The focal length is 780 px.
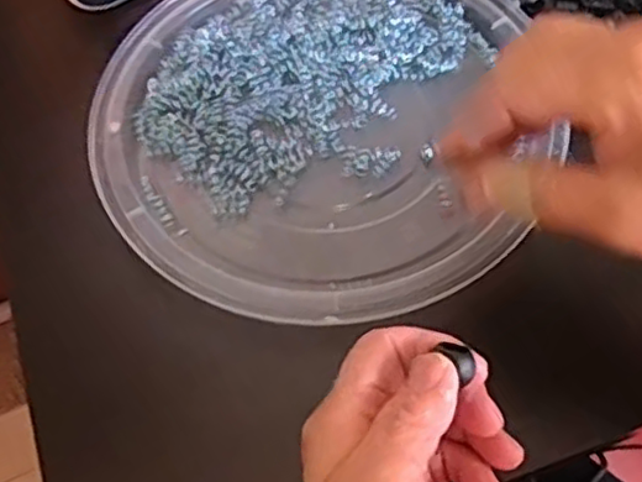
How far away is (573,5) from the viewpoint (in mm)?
441

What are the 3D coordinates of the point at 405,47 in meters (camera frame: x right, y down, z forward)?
(0.048, -0.105, 0.433)

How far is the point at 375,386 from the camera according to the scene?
27.3 centimetres

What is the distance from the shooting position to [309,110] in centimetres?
41.6

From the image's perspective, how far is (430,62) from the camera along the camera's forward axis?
42.8 centimetres

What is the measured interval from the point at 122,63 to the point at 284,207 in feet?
0.421

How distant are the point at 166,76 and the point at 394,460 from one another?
271 mm

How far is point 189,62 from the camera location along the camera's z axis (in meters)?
0.438

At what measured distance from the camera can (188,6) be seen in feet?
1.500

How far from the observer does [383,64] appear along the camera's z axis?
0.429m

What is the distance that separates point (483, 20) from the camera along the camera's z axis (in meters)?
0.434

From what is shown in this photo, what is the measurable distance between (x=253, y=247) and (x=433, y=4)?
17.9 centimetres

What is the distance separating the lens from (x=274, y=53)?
1.437 feet

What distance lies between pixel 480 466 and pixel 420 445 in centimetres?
5.8

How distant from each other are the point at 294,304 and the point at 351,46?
162mm

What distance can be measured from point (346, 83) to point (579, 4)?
0.143 meters

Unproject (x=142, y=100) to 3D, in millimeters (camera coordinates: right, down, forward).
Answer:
(-93, -73, 427)

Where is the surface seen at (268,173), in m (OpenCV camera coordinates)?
(-0.025, -0.033, 0.398)
